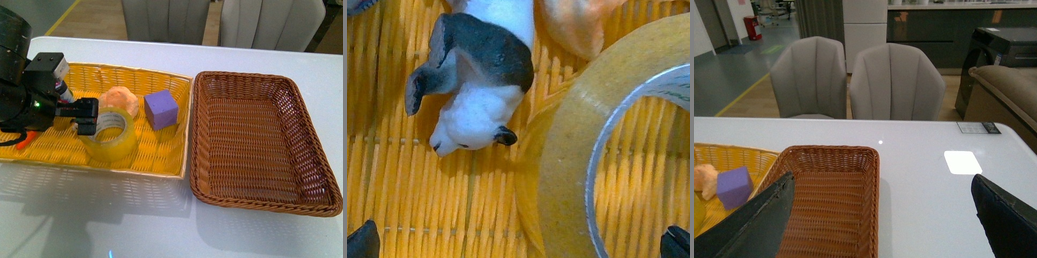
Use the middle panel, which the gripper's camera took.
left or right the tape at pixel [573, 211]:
right
